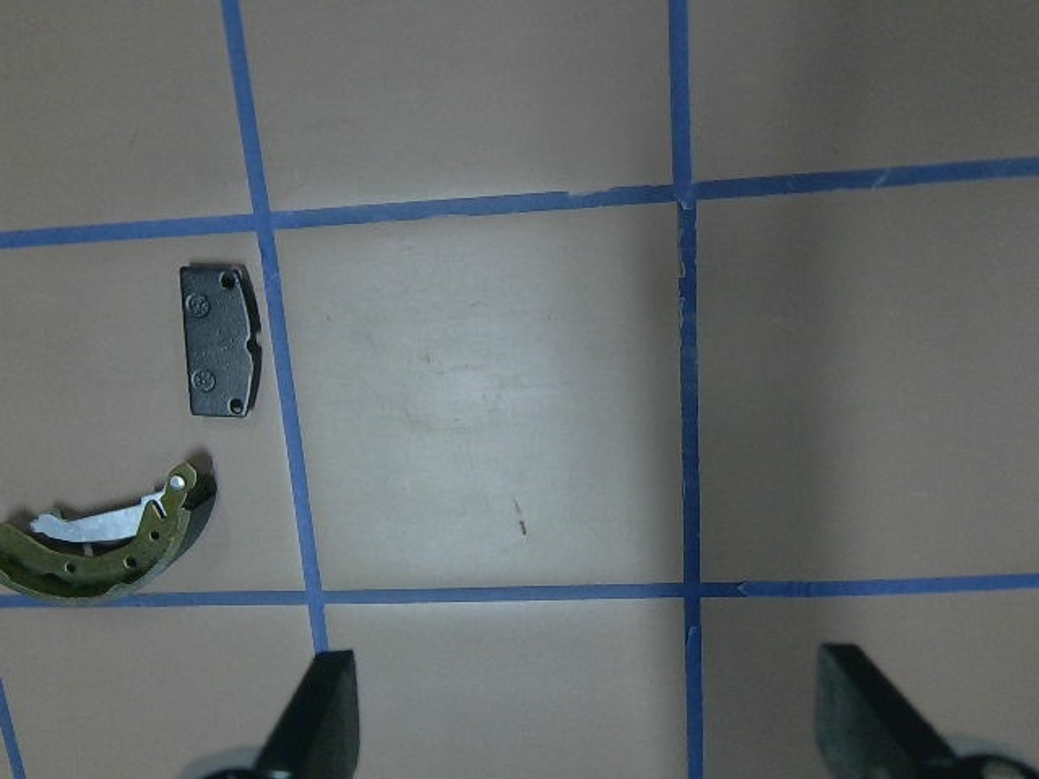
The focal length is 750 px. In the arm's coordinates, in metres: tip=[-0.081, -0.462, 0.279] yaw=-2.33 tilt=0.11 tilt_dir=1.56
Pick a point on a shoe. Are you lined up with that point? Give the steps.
Shoe: pixel (127, 563)
Spot straight below the gripper: (588, 398)
Gap right in the picture ≈ -0.290 m
Gap up in the picture ≈ -0.103 m
Picture right, in the arm's axes = (cos(yaw), sin(yaw)) = (cos(-2.33), sin(-2.33)) = (-0.688, -0.725)
Picture up, in the arm's axes = (-sin(yaw), cos(yaw)) = (0.725, -0.688)
Move = gap right × picture right + gap up × picture up = -0.290 × (-0.688, -0.725) + (-0.103) × (0.725, -0.688) = (0.125, 0.281) m
New position = tip + move = (-0.081, -0.462) + (0.125, 0.281) = (0.044, -0.181) m
Length of the move = √(0.125² + 0.281²) = 0.308 m
Lined up (within 0.02 m)? 0.308 ≥ 0.02, so no
